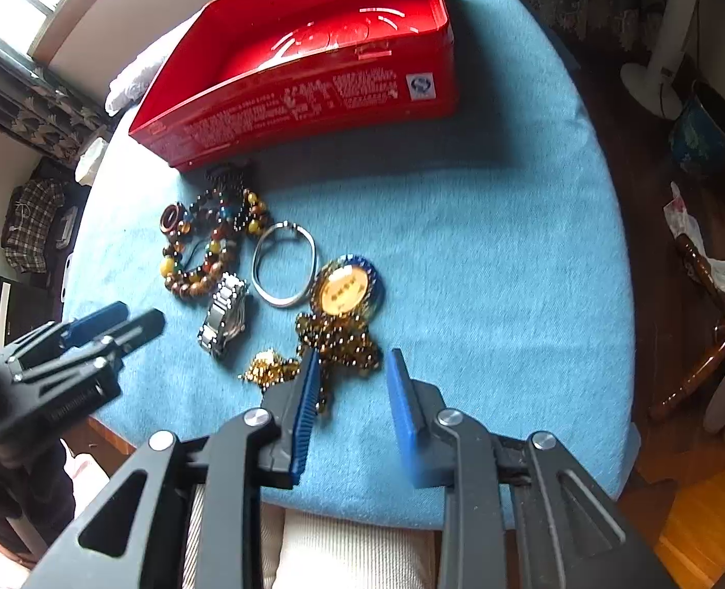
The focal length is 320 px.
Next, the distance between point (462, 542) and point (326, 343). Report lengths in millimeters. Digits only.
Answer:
122
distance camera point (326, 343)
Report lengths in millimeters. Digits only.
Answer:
158
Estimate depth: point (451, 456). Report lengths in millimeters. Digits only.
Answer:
71
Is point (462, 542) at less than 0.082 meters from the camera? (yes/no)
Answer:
Yes.
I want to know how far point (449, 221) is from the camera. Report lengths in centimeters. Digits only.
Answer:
16.1
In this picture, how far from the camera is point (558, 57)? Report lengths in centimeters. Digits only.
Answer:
15.7
